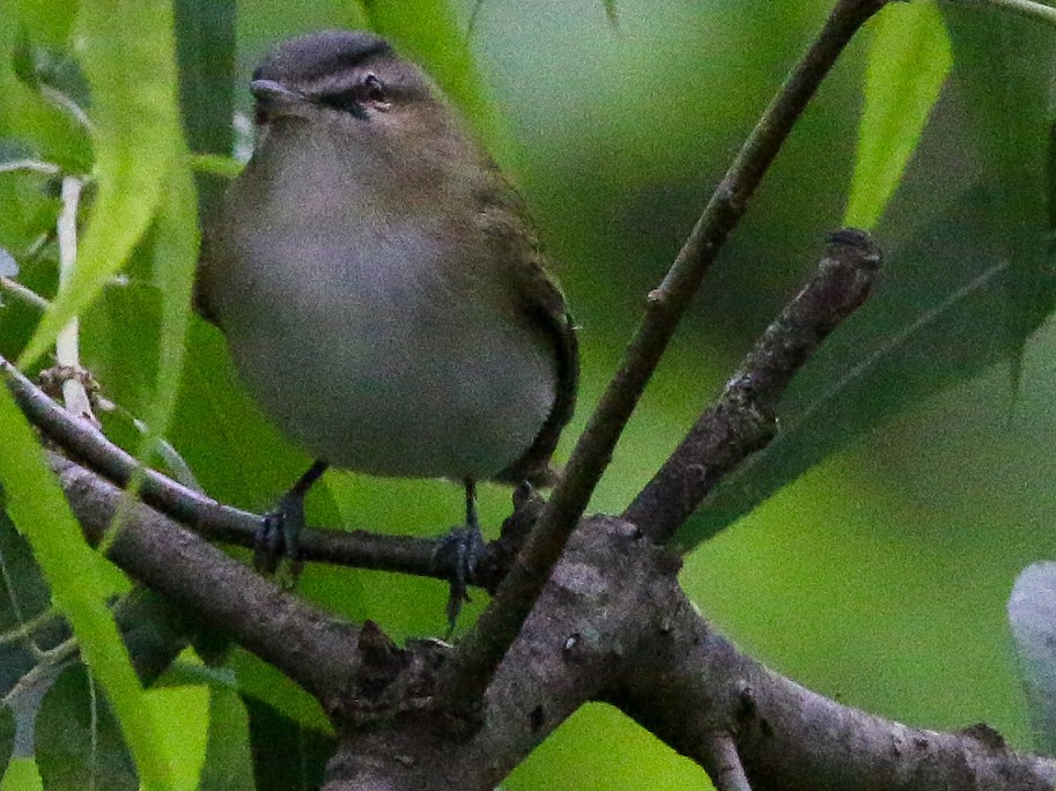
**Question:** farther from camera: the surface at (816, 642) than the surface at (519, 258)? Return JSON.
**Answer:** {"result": true}

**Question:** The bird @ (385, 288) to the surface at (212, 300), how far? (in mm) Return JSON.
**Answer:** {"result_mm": 30}

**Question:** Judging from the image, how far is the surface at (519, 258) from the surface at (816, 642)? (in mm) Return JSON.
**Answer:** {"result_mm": 130}

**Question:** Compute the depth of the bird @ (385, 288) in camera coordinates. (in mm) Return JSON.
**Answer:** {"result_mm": 410}

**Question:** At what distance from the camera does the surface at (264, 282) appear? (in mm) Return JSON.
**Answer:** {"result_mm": 414}

